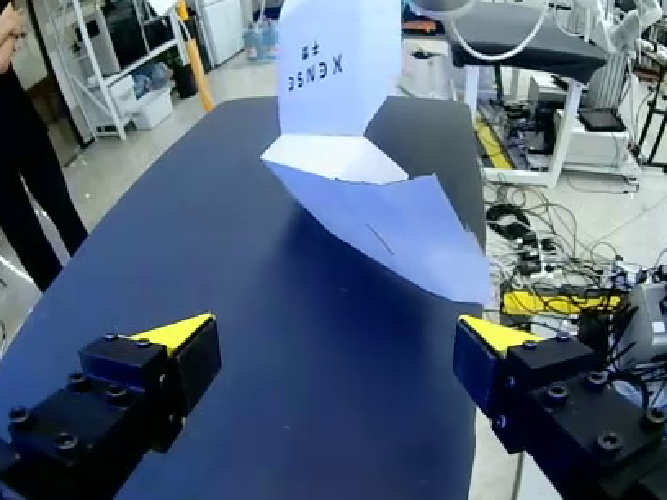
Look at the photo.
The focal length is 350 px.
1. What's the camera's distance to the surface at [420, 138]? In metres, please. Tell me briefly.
0.62 metres, roughly.
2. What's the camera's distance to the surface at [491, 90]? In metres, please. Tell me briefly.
1.88 metres, roughly.
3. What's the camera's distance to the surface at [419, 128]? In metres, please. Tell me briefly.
0.65 metres, roughly.
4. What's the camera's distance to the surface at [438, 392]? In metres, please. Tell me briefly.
0.32 metres, roughly.
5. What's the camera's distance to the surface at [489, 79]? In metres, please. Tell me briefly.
1.80 metres, roughly.
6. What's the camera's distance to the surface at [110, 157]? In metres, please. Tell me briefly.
2.47 metres, roughly.
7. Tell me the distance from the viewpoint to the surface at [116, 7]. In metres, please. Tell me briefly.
The surface at [116, 7] sits about 2.07 metres away.
